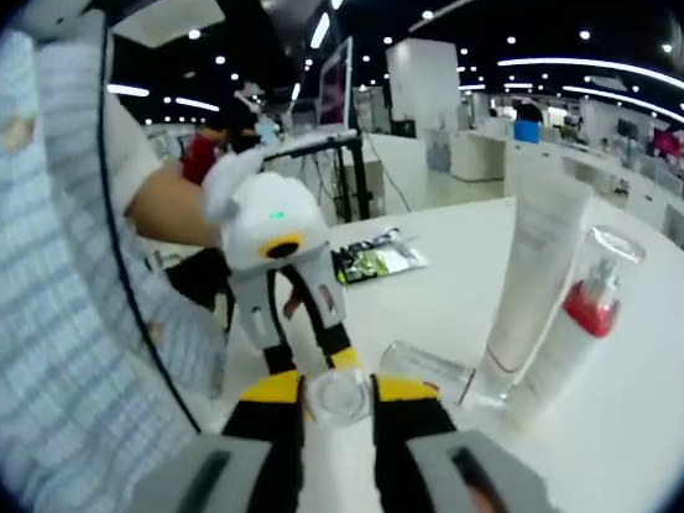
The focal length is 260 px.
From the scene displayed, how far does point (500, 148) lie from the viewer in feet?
9.29

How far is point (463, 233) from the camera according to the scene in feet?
1.50

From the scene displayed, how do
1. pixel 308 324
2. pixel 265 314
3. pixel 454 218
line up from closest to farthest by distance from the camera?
pixel 265 314 → pixel 308 324 → pixel 454 218

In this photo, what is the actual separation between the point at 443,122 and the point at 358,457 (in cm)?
430.4

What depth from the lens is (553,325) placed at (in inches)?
4.61

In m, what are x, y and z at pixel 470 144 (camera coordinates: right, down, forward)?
(1.712, -1.503, 2.910)

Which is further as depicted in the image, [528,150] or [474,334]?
[528,150]

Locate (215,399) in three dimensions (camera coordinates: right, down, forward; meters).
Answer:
(-0.126, 0.144, 0.208)

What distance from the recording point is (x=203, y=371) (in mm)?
212

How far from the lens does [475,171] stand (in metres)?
3.08

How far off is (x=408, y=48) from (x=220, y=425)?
4.72 m

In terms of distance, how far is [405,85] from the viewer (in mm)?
3587

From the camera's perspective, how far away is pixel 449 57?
3.17 m

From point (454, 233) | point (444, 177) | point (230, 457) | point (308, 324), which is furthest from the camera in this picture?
point (444, 177)

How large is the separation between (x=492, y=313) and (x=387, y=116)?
4.93 m

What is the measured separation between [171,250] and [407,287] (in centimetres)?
108.7

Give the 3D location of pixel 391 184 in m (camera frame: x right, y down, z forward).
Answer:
(0.395, -0.574, 1.992)

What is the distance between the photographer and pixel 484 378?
18.5 centimetres

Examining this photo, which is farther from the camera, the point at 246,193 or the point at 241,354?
the point at 241,354

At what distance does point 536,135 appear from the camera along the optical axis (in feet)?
6.45

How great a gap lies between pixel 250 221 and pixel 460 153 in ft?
12.01

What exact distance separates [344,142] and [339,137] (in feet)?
0.10

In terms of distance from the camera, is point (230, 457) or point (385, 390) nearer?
point (230, 457)
